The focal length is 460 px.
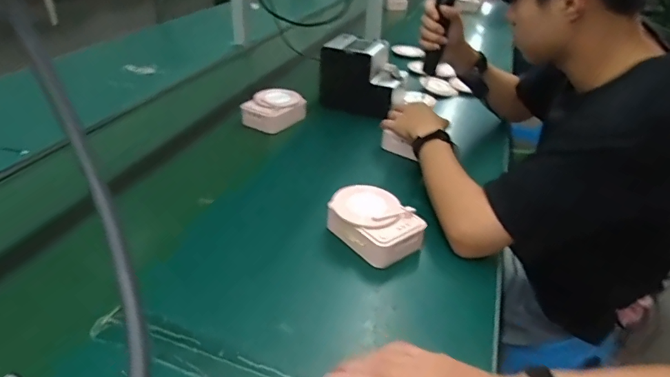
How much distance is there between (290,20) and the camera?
40.45 inches

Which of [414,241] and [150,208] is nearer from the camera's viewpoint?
[414,241]

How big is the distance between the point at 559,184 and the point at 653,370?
1.026ft

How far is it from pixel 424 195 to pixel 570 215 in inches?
9.03

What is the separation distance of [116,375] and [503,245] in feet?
1.644

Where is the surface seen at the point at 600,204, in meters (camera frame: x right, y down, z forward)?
(0.372, 0.022, 0.643)

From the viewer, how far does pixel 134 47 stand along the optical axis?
1312 mm

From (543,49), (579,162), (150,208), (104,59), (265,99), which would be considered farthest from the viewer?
(104,59)

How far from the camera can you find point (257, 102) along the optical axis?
100.8 cm

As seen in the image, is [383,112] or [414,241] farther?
[383,112]

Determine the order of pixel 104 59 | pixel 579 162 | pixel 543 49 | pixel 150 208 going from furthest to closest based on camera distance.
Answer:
pixel 104 59 → pixel 150 208 → pixel 543 49 → pixel 579 162

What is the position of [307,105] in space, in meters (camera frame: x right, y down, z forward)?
(-0.064, -0.193, 1.067)

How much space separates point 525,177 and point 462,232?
0.381ft

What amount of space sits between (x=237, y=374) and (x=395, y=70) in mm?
781

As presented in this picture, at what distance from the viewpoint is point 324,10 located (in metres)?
1.020

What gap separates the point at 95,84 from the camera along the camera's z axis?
1250 mm

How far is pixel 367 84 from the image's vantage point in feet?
3.354

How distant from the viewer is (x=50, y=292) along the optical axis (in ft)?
1.934

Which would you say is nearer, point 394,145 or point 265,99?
point 394,145

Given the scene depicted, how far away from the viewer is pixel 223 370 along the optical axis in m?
0.496

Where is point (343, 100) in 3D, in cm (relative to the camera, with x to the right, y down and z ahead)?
(2.0, -20.4, 106.4)

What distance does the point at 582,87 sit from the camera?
2.371 ft

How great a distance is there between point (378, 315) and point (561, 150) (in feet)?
1.059
